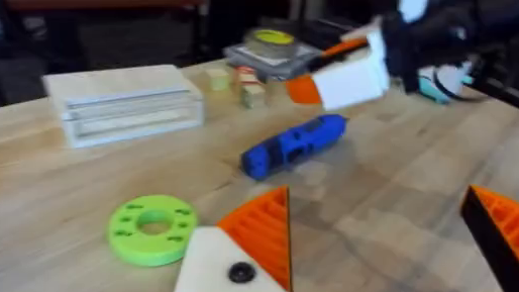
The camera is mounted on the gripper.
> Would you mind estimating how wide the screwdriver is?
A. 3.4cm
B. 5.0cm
B
